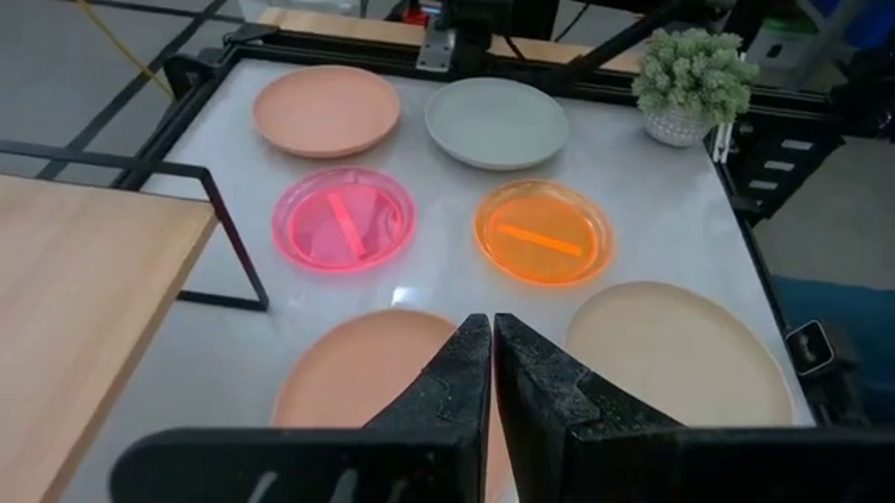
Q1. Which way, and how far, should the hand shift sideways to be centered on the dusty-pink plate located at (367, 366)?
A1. 3.4 inches to the left

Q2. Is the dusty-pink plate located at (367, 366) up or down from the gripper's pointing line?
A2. down

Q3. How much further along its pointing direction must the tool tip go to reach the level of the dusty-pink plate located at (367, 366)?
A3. about 9.8 inches

